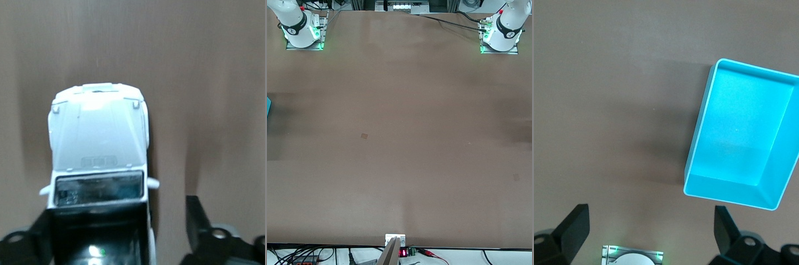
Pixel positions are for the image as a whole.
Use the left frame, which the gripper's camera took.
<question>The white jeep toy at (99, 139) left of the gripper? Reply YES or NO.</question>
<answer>YES</answer>
